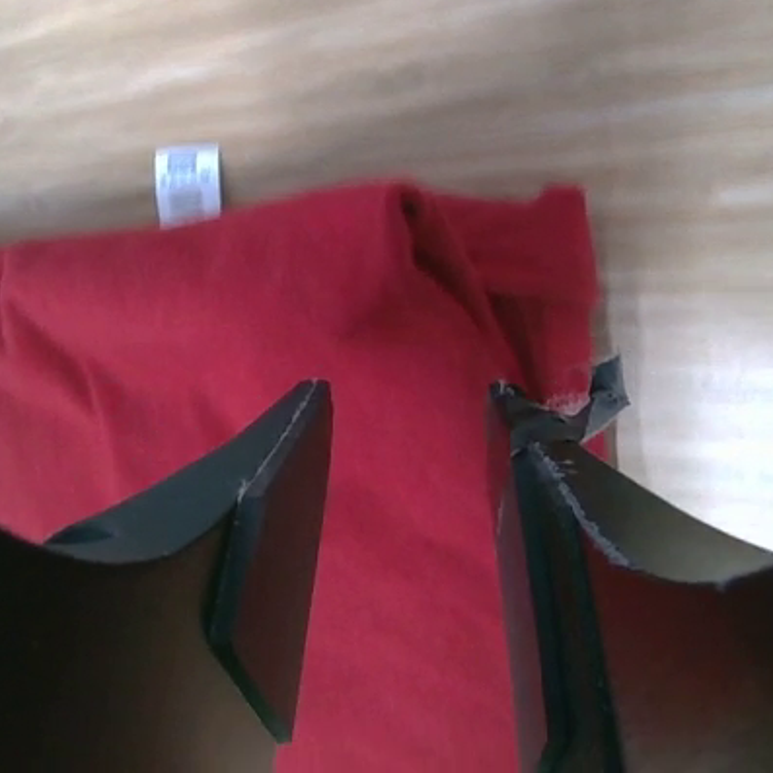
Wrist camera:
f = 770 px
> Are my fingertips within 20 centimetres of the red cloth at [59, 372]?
yes
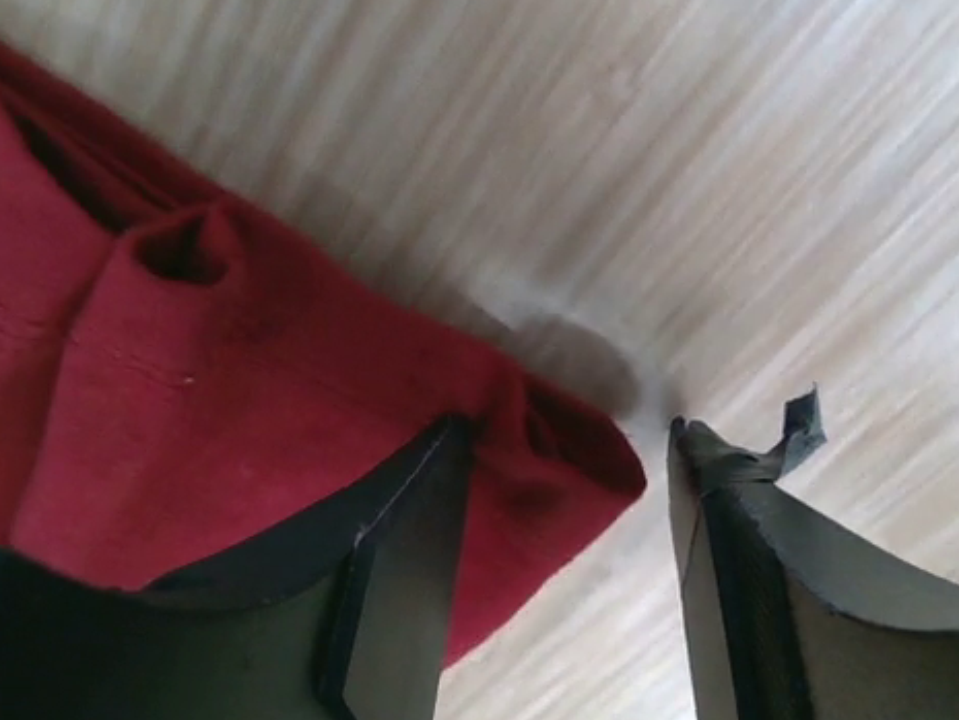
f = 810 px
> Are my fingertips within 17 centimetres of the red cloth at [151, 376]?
yes
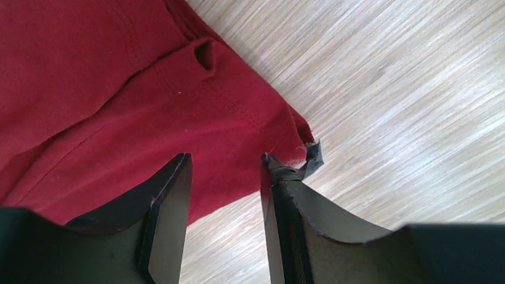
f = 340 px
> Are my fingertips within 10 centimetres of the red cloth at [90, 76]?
yes
